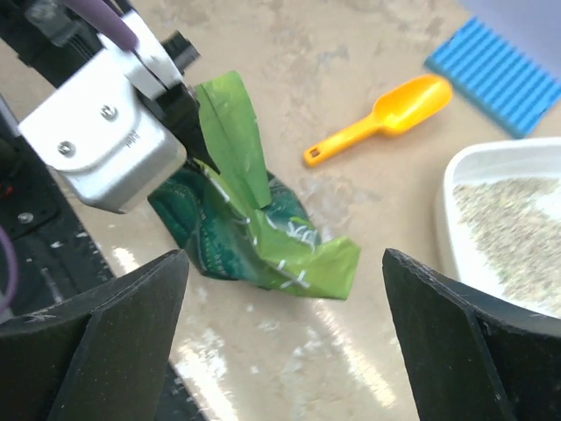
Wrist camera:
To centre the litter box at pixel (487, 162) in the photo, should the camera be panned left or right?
Right

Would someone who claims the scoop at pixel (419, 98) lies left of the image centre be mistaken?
Yes

